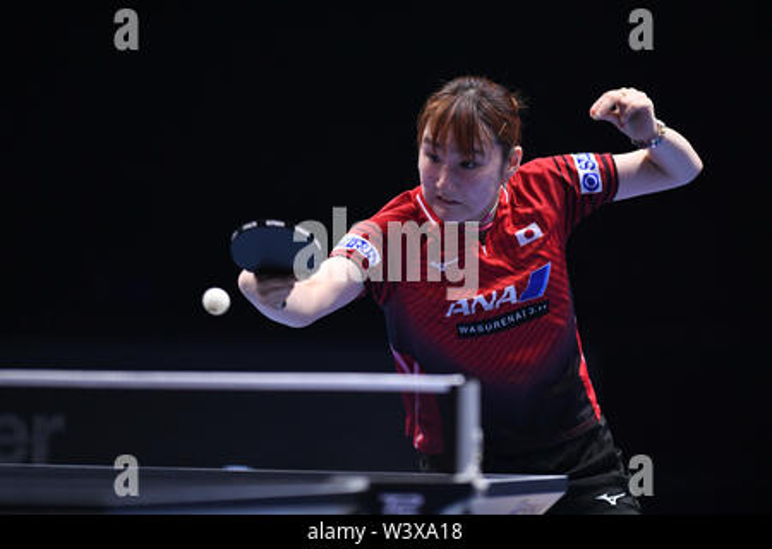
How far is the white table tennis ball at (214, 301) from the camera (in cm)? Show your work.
Edge pixels: (201, 301), (230, 301)
Actual span: about 6.0 cm
Span in pixels = 230 - 201 = 29 px
Focal length: about 2080 px
Distance from the camera = focal length * actual span / span in pixels = 2080 * 6.0 / 29 = 430.3 cm
